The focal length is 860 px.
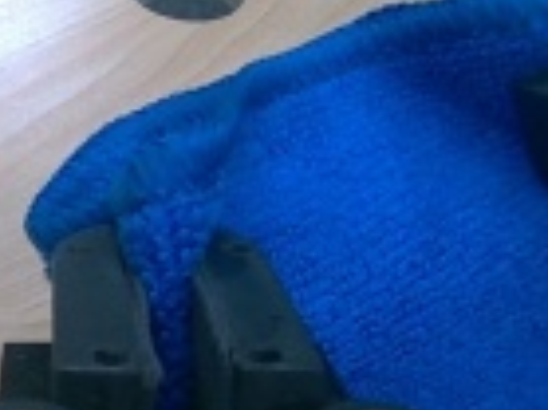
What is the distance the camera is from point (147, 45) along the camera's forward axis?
322 millimetres

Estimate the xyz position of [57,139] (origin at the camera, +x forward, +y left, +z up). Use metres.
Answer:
(0.280, 0.072, 0.022)

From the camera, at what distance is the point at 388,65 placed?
5.21 inches

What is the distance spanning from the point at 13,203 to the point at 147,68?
0.266ft

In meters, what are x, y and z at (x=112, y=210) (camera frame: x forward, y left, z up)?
(0.101, 0.019, -0.001)

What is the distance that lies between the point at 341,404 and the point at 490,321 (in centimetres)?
5.4

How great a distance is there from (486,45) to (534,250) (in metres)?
0.03

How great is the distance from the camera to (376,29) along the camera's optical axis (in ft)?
0.43

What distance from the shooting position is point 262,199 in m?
0.11

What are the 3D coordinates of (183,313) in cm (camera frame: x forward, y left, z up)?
(9.4, 1.0, -1.2)

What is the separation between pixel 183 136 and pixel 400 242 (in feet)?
0.11

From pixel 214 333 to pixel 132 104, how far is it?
0.23 m

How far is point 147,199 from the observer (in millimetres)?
99

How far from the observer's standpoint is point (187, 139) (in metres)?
0.11

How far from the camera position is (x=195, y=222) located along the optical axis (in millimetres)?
99

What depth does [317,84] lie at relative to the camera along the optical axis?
0.420 ft

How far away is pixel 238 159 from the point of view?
115 millimetres

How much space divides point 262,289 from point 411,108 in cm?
5.1
